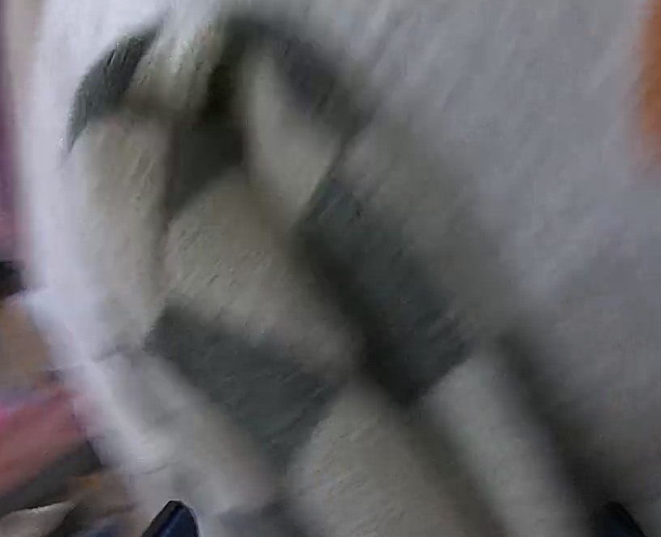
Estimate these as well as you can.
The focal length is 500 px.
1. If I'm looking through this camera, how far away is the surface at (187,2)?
15.9 centimetres.
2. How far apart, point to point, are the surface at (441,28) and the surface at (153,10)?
14.0 centimetres.
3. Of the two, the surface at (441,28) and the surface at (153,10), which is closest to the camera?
The surface at (441,28).
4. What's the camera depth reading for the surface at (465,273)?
11.3 centimetres.
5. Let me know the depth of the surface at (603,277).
8.7 centimetres.
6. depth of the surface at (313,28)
12.2 centimetres.
